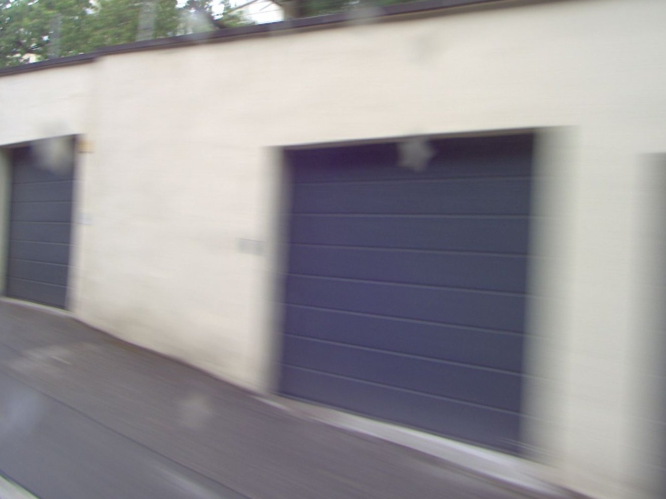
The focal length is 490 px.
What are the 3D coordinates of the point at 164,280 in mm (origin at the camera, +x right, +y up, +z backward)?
(-1790, -313, -5125)

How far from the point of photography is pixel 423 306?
13.2 feet

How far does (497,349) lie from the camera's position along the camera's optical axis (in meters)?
3.75

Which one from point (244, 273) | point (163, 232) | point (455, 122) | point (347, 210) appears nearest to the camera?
point (455, 122)

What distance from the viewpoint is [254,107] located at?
15.2ft

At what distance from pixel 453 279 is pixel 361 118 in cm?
146

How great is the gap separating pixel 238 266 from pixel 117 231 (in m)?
1.83

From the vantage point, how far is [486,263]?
12.5 ft

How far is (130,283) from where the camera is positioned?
540 cm

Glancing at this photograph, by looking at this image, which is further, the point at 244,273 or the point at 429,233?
the point at 244,273

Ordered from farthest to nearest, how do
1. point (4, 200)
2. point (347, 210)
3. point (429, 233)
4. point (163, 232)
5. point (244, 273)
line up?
point (4, 200) > point (163, 232) > point (244, 273) > point (347, 210) > point (429, 233)

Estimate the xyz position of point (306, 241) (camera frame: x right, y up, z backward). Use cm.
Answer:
(-25, 7, -456)

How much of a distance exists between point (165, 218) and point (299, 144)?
179 cm

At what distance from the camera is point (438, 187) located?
3970 mm

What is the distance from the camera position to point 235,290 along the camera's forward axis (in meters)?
4.69

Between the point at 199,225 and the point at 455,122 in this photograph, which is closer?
the point at 455,122

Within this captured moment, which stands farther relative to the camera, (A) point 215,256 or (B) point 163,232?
(B) point 163,232

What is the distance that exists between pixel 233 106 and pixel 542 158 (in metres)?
2.80

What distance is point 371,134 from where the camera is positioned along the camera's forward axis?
407 cm

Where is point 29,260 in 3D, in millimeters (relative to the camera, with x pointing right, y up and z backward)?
(-4515, -149, -7037)

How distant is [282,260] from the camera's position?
15.4 ft

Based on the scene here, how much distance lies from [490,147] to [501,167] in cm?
17

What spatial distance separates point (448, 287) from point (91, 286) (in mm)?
4195
